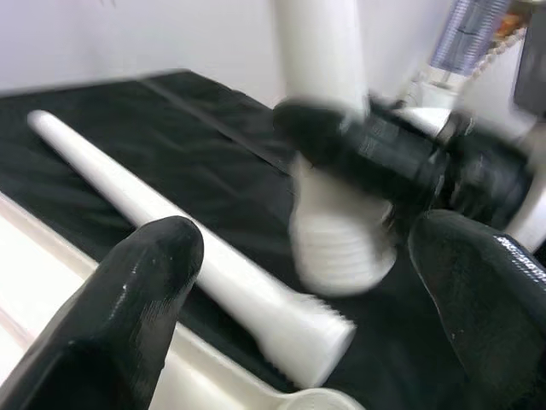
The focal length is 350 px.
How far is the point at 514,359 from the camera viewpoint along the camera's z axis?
0.061m

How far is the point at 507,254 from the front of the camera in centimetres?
6.7

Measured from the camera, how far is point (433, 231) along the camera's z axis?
87 millimetres

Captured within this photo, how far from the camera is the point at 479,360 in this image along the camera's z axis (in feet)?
0.227

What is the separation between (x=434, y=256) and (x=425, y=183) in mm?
47

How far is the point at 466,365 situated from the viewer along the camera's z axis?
7.3cm

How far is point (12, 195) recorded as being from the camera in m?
0.284

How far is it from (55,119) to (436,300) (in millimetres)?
404

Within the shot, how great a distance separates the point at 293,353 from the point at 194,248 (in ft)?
0.443

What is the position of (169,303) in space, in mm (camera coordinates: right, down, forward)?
(-23, 21, 73)

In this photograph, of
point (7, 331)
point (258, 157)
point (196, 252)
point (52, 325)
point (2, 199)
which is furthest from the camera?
point (258, 157)

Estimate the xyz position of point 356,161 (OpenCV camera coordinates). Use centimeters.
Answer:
(2.9, -1.5, 12.5)

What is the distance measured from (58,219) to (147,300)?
25.9cm

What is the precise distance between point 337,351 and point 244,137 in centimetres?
30.8

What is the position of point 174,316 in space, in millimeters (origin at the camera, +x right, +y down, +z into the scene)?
(-23, 25, 77)

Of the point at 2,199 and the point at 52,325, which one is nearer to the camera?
the point at 52,325

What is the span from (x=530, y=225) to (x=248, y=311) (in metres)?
0.152

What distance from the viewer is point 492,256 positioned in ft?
0.224

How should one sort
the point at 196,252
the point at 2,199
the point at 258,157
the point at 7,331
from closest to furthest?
1. the point at 196,252
2. the point at 7,331
3. the point at 2,199
4. the point at 258,157

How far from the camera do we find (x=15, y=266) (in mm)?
225

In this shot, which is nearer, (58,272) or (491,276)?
(491,276)

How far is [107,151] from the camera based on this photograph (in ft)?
1.177
